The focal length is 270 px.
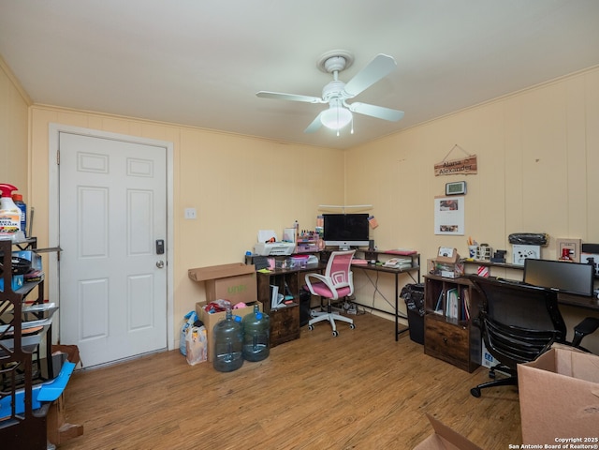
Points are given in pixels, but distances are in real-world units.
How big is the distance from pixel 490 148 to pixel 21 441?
12.5 ft

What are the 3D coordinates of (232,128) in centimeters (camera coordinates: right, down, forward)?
(-77, -111, 310)

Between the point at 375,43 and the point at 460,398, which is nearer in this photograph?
the point at 375,43

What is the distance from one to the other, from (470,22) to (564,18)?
50cm

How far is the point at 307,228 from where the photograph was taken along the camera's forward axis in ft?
12.7

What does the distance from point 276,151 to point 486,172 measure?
7.83 ft

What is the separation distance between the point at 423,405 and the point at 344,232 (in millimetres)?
2112

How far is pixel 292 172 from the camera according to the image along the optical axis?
3.73m

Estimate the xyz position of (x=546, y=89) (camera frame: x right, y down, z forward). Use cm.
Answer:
(202, -111, 220)

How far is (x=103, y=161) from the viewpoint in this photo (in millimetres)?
2582

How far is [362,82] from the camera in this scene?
5.02 ft

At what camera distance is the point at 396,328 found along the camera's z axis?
2.98 metres

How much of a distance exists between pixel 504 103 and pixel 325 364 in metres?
2.91

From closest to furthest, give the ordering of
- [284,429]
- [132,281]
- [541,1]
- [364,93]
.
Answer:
[541,1], [284,429], [364,93], [132,281]

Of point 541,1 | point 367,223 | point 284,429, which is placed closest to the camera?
point 541,1

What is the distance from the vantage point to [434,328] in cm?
258

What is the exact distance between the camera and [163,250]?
283 centimetres

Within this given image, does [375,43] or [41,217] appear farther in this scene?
[41,217]

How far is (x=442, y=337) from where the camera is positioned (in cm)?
252

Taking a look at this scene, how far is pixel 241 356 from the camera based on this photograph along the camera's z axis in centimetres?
258

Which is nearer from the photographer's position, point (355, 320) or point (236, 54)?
point (236, 54)

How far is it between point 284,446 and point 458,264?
218 centimetres

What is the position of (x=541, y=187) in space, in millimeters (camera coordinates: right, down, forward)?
(2044, -320, 2266)
